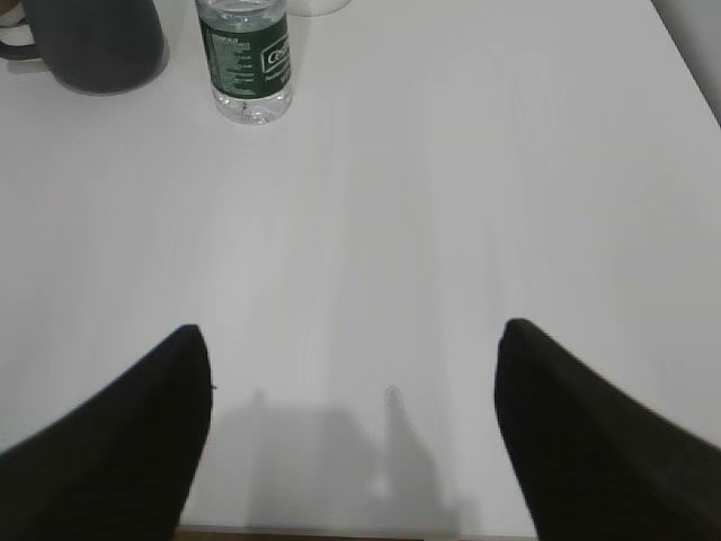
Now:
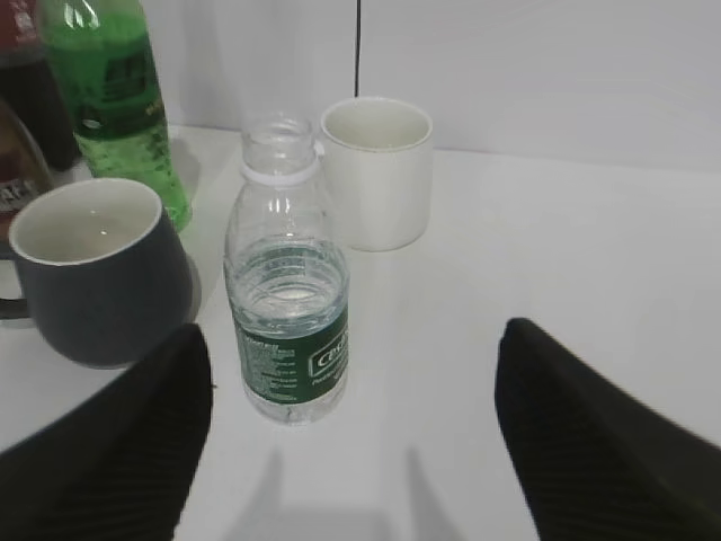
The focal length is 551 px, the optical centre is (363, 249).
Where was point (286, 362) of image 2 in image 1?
[244, 55]
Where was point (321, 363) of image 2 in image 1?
[270, 60]
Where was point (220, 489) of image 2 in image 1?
[206, 160]
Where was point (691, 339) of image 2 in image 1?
[548, 62]
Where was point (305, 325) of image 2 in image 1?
[258, 17]
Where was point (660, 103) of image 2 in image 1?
out of view
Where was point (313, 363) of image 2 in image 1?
[264, 59]
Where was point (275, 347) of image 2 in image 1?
[235, 41]
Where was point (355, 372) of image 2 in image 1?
[298, 93]
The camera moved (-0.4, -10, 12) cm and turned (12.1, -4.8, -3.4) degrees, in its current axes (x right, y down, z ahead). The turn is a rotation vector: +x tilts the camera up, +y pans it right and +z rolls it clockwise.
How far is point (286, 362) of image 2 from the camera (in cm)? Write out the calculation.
Same point in image 1: (244, 55)
Lens distortion: small
Corrected for the turn = (244, 55) rotated by (-12.1, 4.8, 3.4) degrees = (304, 175)
Disparity in y = 175 - 362 = -187 px
Pixels from centre = 175 - 249 = -74 px
Depth = (focal length * move down - pixels from centre * move ahead) / disparity = (551 * (-10) - (-74) * 12) / (-187) = (-5510 - (-888)) / (-187) = -4622 / (-187) = 24.7 cm
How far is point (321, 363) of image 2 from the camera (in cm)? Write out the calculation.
Same point in image 1: (270, 60)
Lens distortion: small
Corrected for the turn = (270, 60) rotated by (-12.1, 4.8, 3.4) degrees = (328, 181)
Disparity in y = 181 - 363 = -182 px
Pixels from centre = 181 - 249 = -68 px
Depth = (focal length * move down - pixels from centre * move ahead) / disparity = (551 * (-10) - (-68) * 12) / (-182) = (-5510 - (-816)) / (-182) = -4694 / (-182) = 25.8 cm
